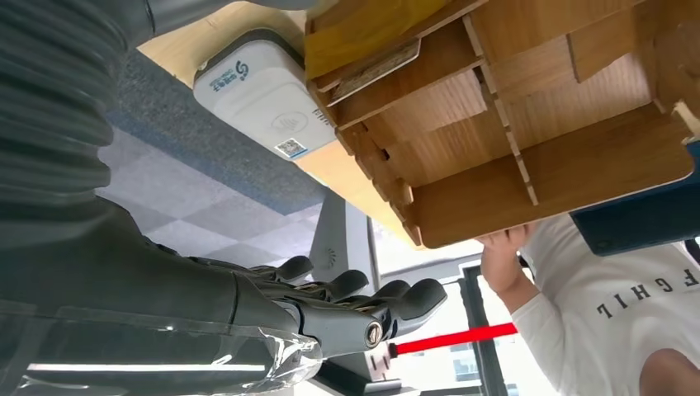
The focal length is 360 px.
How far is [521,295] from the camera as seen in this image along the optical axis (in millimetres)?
817

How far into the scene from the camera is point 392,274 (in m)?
3.568

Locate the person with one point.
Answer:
[612, 306]

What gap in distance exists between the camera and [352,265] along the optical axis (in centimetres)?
142.8

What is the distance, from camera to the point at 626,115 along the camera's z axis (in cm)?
26.0

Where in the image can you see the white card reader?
[265, 94]

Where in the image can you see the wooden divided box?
(512,108)
